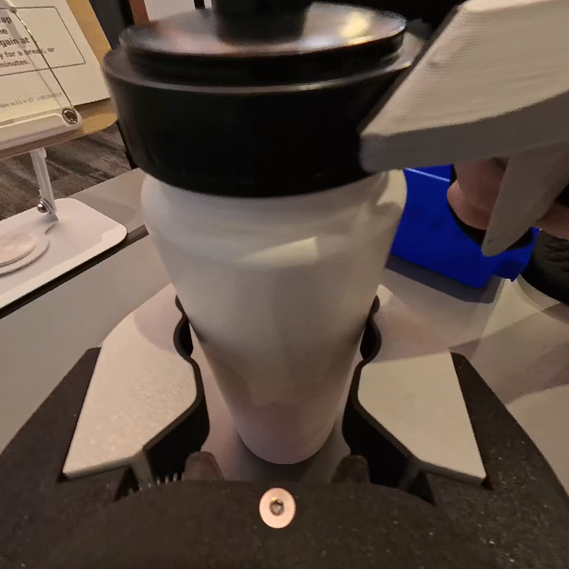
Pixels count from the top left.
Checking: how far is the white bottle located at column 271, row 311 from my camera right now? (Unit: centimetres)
7.4cm.

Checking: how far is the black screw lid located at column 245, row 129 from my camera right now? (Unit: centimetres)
4.8cm.

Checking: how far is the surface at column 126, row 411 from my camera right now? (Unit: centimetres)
6.7cm.

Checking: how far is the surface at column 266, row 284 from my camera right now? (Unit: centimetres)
6.7cm.

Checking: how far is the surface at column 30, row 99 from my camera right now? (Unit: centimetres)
25.0cm.

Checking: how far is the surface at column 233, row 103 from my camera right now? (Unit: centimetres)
4.6cm.

